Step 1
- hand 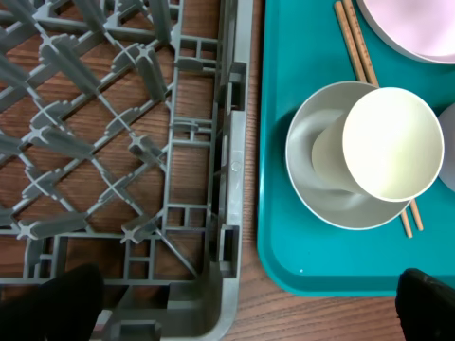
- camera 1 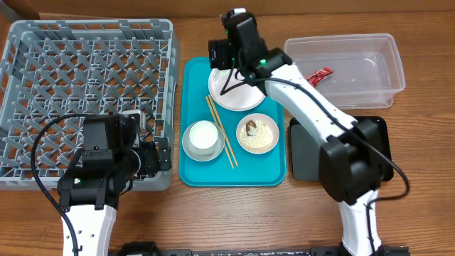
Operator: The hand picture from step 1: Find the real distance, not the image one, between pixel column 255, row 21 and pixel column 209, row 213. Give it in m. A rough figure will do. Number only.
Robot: 0.18
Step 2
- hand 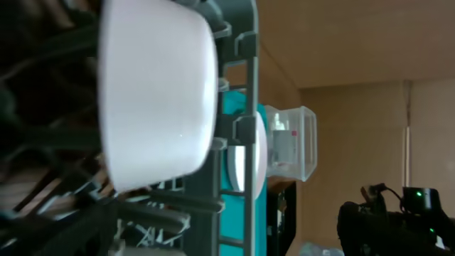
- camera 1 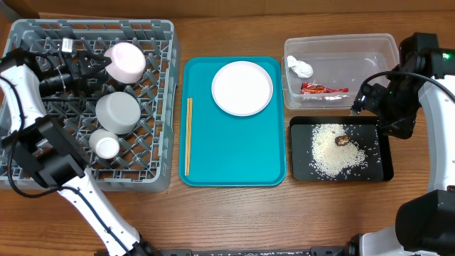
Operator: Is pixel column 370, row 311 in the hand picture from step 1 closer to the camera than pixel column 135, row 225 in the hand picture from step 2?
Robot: No.
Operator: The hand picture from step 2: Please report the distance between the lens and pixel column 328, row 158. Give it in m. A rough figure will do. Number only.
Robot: 1.15
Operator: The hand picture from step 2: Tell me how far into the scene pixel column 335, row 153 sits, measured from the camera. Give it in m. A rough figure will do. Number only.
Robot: 1.14
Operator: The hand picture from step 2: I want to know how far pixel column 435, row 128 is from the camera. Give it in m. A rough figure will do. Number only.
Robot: 0.97
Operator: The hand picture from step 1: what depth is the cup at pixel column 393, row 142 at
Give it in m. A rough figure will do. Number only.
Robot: 0.20
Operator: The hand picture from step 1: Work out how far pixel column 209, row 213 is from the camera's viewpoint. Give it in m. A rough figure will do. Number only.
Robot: 0.25
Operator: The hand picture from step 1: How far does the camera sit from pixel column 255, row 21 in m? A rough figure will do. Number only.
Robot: 0.28
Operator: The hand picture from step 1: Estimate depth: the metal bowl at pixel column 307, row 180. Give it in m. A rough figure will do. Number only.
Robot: 0.28
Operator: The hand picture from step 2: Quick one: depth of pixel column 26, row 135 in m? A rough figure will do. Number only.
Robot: 0.14
